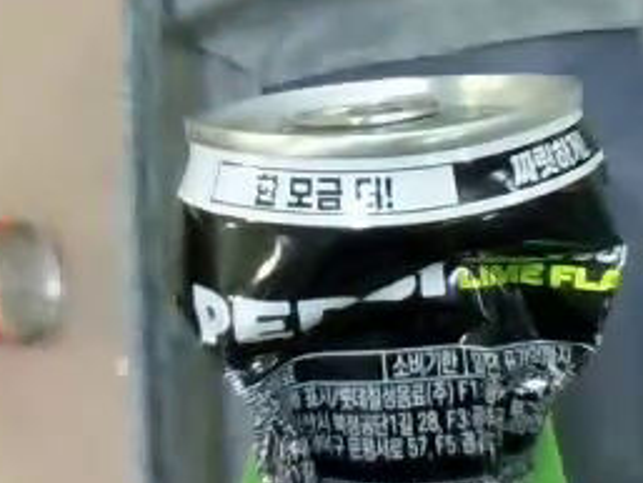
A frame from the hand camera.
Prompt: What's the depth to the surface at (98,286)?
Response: 15.2in.

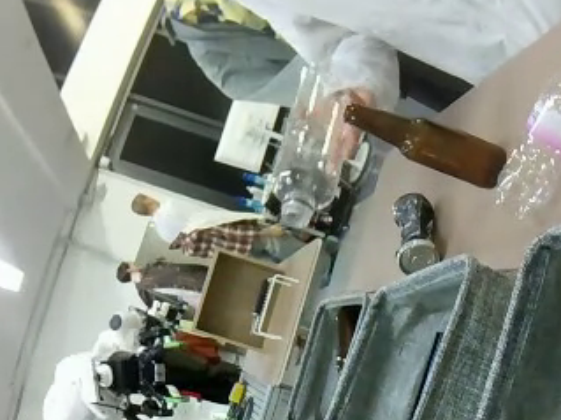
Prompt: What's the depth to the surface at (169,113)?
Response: 216.0in.

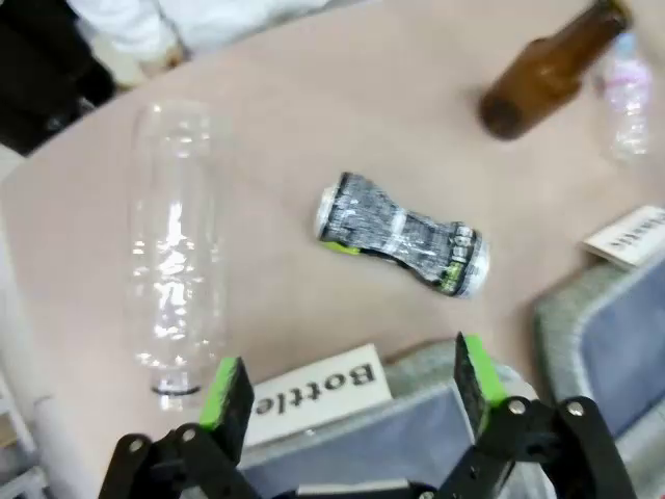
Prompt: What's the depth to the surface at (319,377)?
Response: 11.2in.

